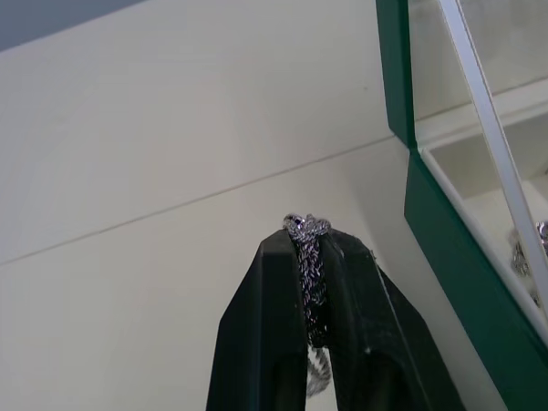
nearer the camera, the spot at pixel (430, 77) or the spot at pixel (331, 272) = spot at pixel (331, 272)
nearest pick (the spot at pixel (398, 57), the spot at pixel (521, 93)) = spot at pixel (398, 57)
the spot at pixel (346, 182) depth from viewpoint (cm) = 24.3
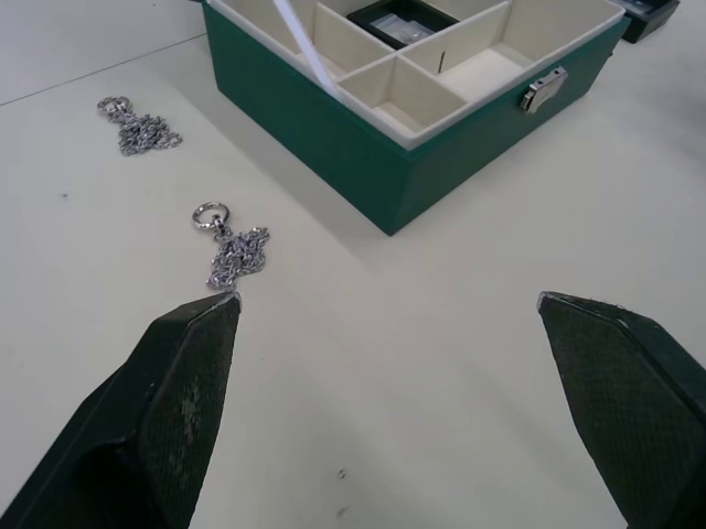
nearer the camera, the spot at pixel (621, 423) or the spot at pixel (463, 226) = spot at pixel (621, 423)
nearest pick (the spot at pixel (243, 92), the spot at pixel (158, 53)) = spot at pixel (243, 92)
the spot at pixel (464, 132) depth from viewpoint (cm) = 21.5
